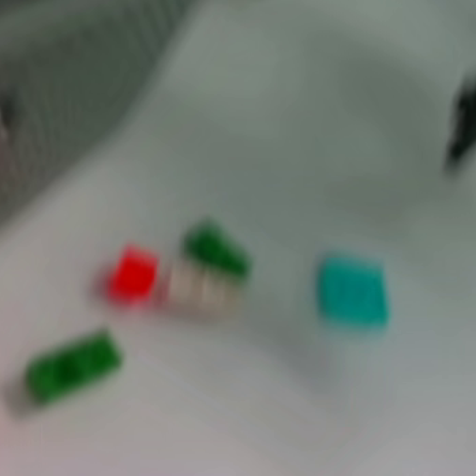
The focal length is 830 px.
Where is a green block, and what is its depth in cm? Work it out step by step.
Location: (86, 360)
Edges: (27, 388), (114, 346)
Apparent size = √((114 - 27)² + (388 - 346)²) = 97 px
Physical size ≈ 3.5 cm
Depth = focal length · physical size / apparent size = 830 · 3.5 / 97 = 29.9 cm
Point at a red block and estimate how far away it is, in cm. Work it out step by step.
Location: (134, 277)
Edges: (122, 302), (147, 252)
Apparent size = √((147 - 122)² + (302 - 252)²) = 56 px
Physical size ≈ 2.4 cm
Depth = focal length · physical size / apparent size = 830 · 2.4 / 56 = 35.6 cm
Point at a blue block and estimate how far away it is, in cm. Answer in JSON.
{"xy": [352, 298], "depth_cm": 39.9}
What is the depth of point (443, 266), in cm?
46.5
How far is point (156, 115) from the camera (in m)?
0.435
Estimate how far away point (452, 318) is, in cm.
43.9
